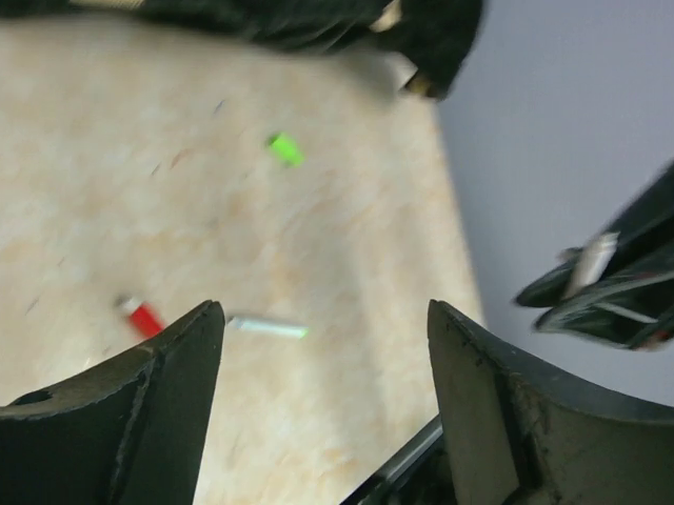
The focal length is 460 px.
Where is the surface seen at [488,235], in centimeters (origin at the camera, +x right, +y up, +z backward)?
(24.9, 2.9, -75.7)

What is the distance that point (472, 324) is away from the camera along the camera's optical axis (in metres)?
0.118

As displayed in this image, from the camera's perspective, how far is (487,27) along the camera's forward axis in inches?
28.17

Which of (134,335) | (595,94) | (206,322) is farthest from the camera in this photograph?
(595,94)

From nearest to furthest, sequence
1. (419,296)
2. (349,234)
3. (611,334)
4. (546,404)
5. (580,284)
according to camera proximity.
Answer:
1. (546,404)
2. (580,284)
3. (611,334)
4. (349,234)
5. (419,296)

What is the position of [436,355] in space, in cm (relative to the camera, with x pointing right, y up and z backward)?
(2.9, -3.0, -13.4)

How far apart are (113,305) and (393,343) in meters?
0.313

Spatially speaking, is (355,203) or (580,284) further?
(355,203)

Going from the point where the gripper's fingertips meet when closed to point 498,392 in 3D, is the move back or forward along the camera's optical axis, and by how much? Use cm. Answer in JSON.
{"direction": "back", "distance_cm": 6.2}

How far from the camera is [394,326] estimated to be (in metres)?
0.519

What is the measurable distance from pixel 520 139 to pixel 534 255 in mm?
181

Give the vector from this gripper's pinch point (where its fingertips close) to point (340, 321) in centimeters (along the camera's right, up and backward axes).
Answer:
(0.7, -4.8, -29.9)

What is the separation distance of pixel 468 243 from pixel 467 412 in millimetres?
698

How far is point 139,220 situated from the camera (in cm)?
30.6

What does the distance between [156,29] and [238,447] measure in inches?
12.72

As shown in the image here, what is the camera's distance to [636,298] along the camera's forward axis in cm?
25.4

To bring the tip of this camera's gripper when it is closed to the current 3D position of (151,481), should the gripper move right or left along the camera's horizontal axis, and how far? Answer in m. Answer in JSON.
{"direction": "left", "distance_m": 0.031}

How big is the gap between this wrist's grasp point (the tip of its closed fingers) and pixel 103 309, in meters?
0.192

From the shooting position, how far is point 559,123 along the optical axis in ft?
2.197

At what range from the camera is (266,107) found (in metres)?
0.422

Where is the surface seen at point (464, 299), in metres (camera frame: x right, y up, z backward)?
(0.187, -0.069, -0.671)

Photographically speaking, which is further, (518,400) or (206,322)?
(206,322)

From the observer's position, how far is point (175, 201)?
330 mm

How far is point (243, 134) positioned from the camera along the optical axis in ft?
1.292

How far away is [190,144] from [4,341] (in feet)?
0.606

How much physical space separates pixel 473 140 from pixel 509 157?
0.216 feet

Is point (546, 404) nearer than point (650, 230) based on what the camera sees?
Yes
